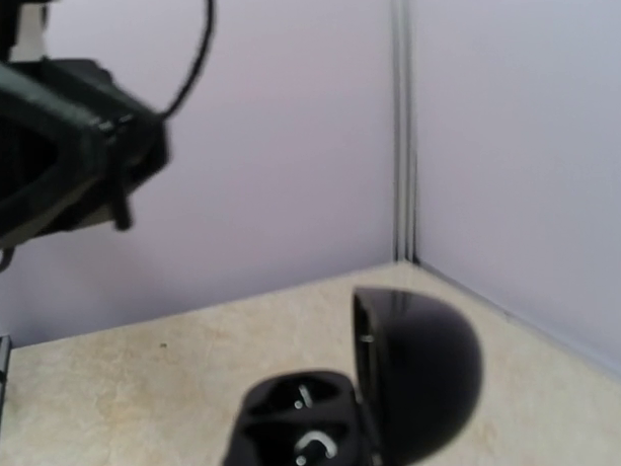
1. In this picture, how far from the camera is the spot at pixel 44,177 in inches? Round it. Write numbers in words.
six inches
2. In this picture, how far from the camera is the spot at pixel 31,180 in inches? Round it. Write numbers in words.
seven inches
3. In this picture, how far from the camera is the spot at pixel 501,377 in inches? Round it. Write numbers in words.
twenty-four inches
4. In this picture, how far from the camera is the spot at pixel 453,33 in inches? Round it. Write numbers in words.
thirty-one inches
5. In this picture, how far from the camera is the spot at pixel 284,177 in inches? Round it. Write numbers in words.
thirty-five inches
6. In this picture, how far from the camera is the spot at pixel 337,66 in inches? Round it. Write numbers in words.
thirty-four inches
7. How far would I have to move to get from the spot at pixel 44,177 to the spot at pixel 337,66 in a straight line in inches? Round it. Write numbers in words.
thirty-one inches
